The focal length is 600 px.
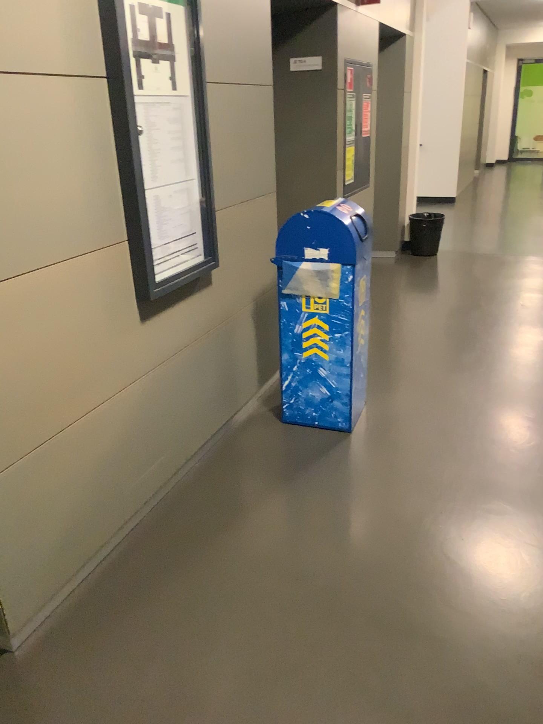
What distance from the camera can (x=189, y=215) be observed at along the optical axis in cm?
245

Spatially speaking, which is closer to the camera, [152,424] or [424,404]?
[152,424]

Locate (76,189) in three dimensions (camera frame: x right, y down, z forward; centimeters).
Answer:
(-59, -50, 182)

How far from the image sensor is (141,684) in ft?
5.50

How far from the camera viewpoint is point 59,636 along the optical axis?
185 cm

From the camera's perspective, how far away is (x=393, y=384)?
3453 mm

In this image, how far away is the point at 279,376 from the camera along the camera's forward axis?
10.1ft

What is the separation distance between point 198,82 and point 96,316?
1070 mm

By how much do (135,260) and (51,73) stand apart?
0.65 m

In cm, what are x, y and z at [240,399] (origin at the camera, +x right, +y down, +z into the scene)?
(-16, 24, 318)

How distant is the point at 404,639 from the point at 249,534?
0.70m

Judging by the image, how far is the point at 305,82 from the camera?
3953 mm

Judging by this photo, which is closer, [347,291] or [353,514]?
[353,514]

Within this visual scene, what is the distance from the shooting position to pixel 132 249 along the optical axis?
2.10 metres

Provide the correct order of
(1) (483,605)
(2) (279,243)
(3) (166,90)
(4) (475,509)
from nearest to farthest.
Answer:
(1) (483,605), (3) (166,90), (4) (475,509), (2) (279,243)

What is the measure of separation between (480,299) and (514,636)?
3.42 metres

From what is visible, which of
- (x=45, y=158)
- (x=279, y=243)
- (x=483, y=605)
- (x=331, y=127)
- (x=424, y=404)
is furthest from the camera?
(x=331, y=127)

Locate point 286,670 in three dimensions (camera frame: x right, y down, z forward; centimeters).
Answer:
(4, 90, 171)

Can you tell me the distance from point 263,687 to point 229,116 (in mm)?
2231

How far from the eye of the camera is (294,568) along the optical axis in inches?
82.2

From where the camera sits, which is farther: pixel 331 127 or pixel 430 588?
pixel 331 127

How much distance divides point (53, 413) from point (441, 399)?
2130 mm

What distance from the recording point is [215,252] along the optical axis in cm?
266
